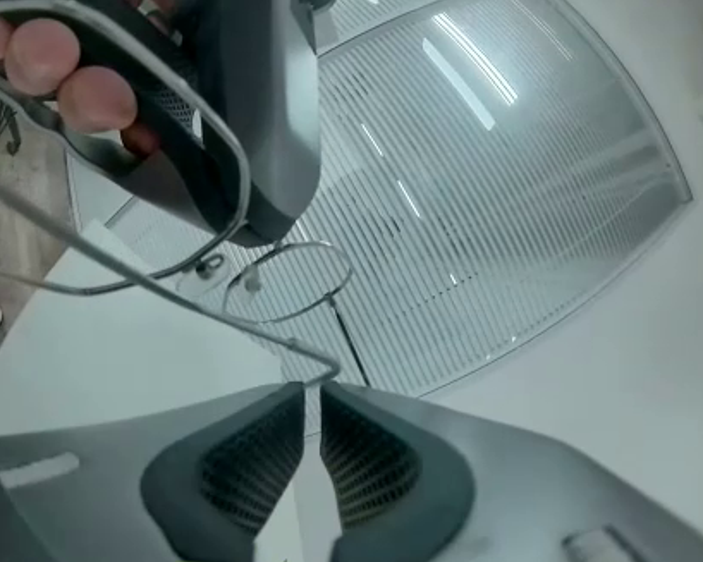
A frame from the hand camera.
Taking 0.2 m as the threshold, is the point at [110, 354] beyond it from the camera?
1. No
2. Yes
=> 2
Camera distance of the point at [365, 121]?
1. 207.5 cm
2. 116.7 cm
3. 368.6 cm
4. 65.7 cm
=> 4
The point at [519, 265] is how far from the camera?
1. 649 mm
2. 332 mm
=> 1
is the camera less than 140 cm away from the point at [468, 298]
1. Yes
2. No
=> 1
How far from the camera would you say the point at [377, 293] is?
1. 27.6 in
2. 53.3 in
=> 1
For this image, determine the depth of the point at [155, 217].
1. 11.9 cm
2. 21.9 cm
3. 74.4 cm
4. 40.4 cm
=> 3
